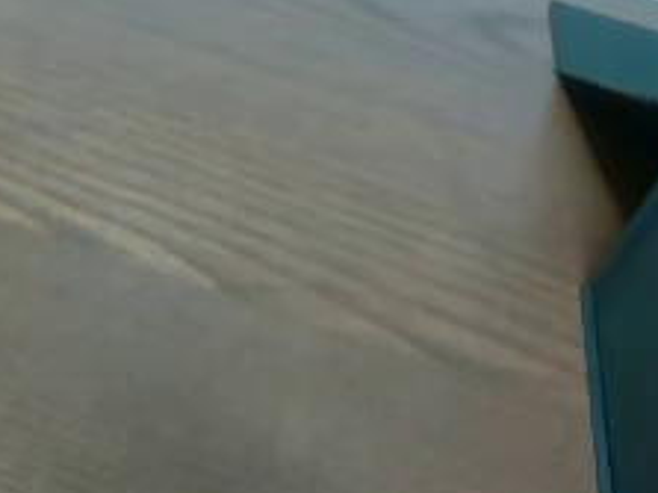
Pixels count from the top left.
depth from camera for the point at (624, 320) 0.346 meters
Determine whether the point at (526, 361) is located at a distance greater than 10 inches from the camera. Yes
